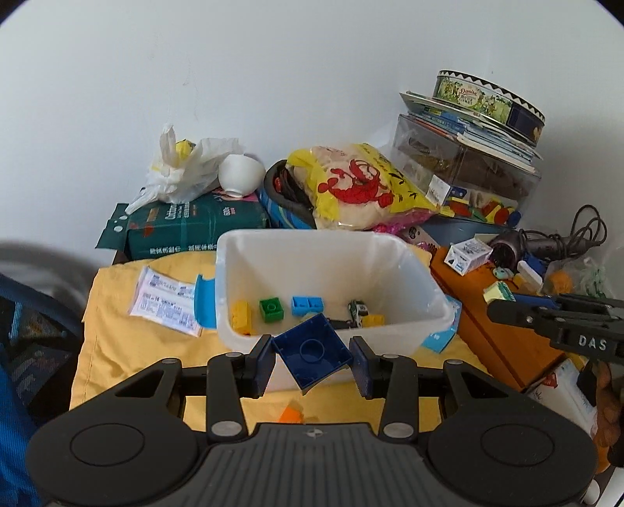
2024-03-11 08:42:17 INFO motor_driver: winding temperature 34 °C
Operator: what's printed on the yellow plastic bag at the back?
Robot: it has a red cartoon-like figure printed on it.
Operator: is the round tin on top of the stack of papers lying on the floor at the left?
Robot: no, it's up on the pile at the right
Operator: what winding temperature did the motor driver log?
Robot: 34 °C
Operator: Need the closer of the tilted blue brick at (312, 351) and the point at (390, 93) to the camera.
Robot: the tilted blue brick at (312, 351)
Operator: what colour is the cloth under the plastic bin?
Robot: yellow-orange
